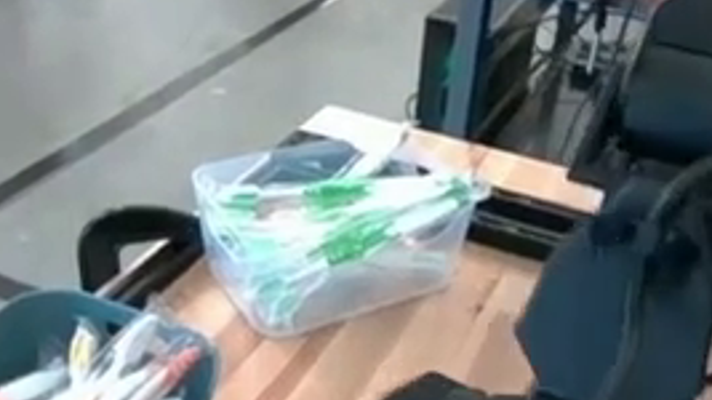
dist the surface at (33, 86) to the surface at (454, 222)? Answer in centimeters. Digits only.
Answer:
287.5
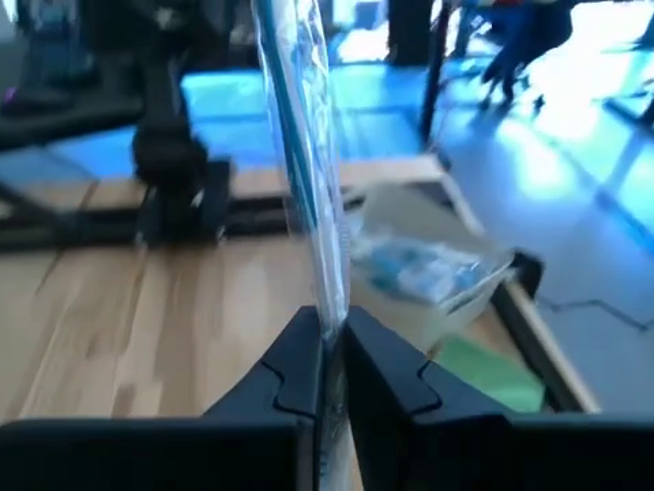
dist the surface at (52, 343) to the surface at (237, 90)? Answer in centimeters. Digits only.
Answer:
309.7
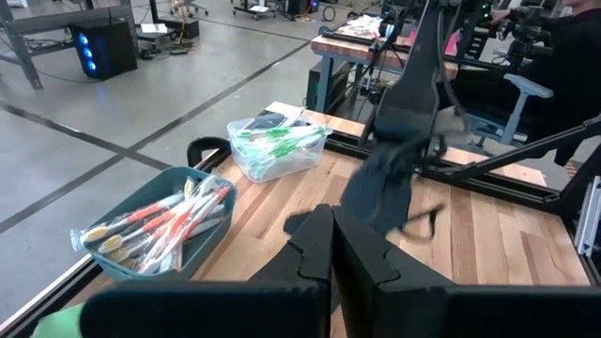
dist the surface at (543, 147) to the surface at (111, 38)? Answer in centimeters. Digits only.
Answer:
390.6
